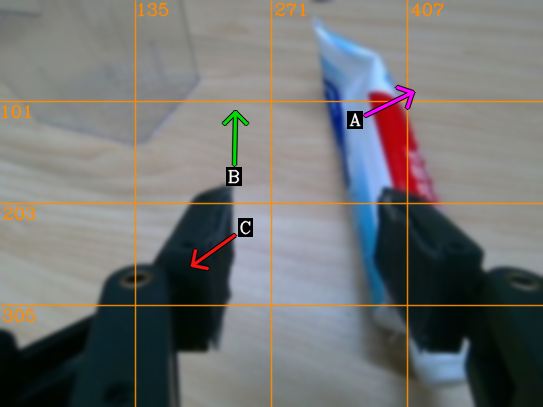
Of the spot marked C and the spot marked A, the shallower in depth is the spot marked C.
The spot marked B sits 9.8 inches from the camera.
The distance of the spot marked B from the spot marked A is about 4.7 inches.
